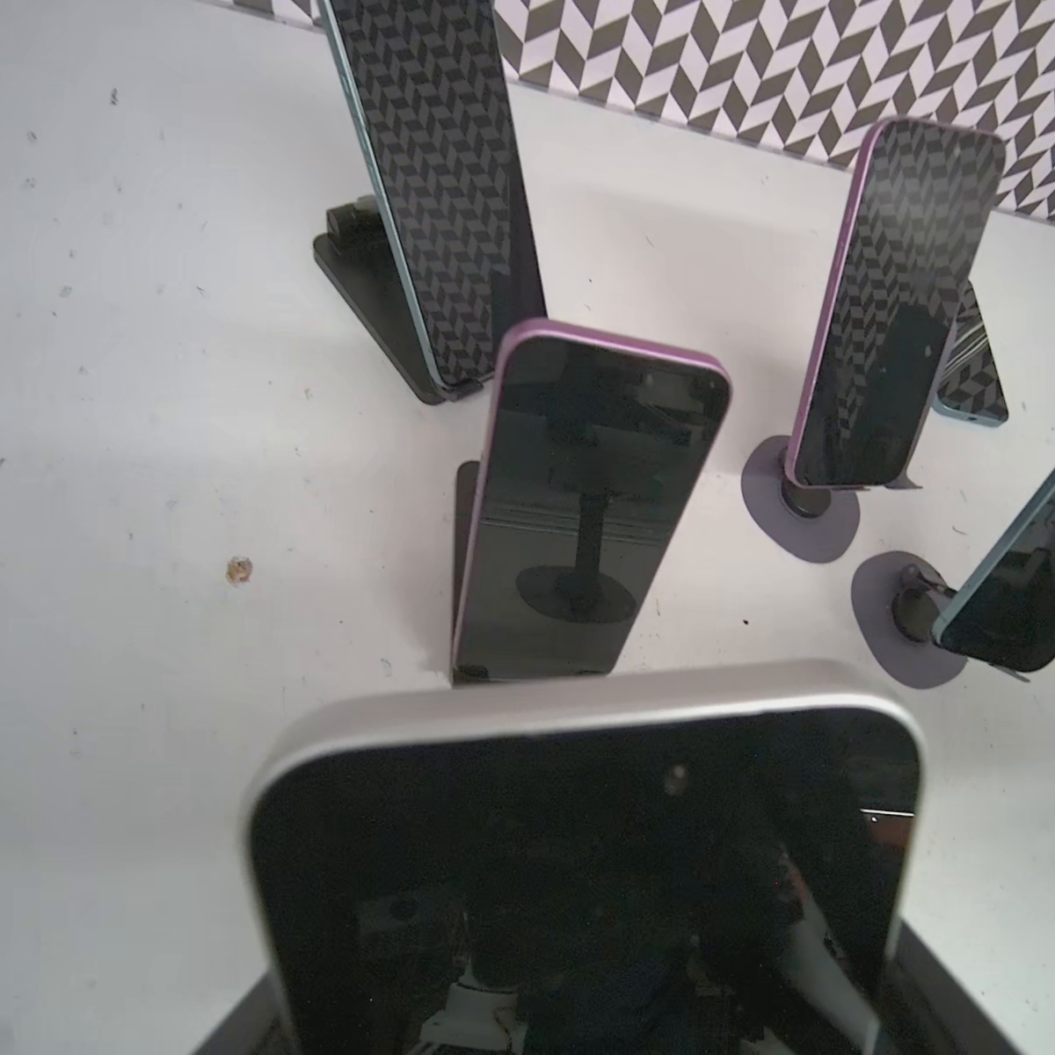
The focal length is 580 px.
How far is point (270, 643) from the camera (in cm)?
26.1
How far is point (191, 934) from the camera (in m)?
0.218
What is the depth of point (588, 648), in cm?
26.3
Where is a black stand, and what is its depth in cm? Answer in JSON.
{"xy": [352, 251], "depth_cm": 33.8}
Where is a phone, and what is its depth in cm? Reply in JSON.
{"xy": [610, 408], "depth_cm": 17.7}
